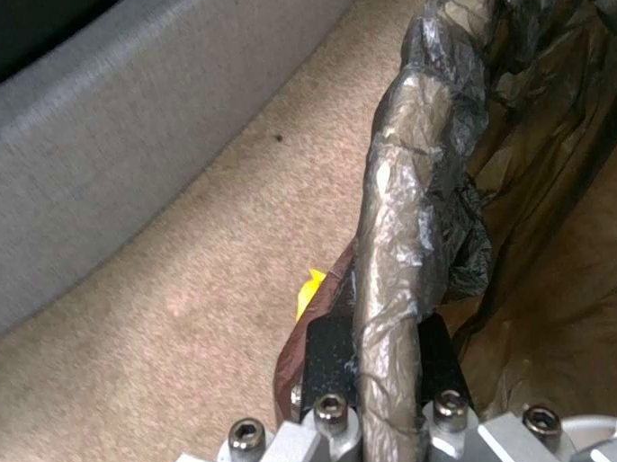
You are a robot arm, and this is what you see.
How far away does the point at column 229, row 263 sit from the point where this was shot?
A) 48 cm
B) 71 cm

A

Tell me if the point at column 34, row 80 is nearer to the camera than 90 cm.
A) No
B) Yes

B

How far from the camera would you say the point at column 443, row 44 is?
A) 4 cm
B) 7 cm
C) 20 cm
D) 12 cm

D

